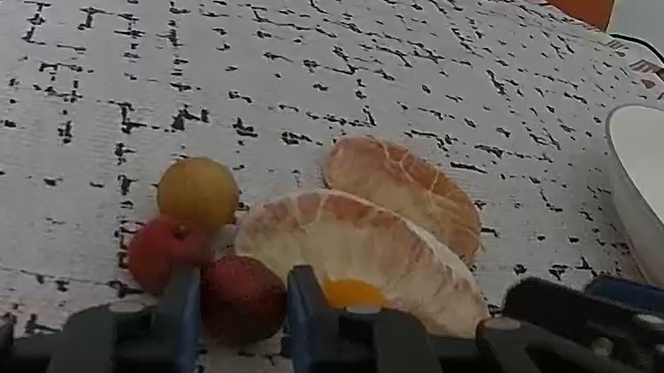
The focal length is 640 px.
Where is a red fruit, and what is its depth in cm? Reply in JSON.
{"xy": [165, 244], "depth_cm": 17.4}
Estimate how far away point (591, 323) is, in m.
0.129
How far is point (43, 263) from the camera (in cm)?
17.7
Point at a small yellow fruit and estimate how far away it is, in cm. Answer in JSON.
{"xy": [198, 190], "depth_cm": 19.4}
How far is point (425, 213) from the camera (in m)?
0.225
